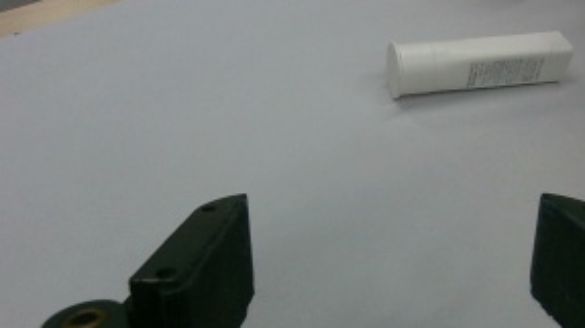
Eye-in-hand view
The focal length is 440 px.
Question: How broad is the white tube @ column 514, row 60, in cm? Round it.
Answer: 2

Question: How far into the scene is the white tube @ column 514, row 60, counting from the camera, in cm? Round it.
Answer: 21

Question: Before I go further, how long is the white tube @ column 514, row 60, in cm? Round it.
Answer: 9

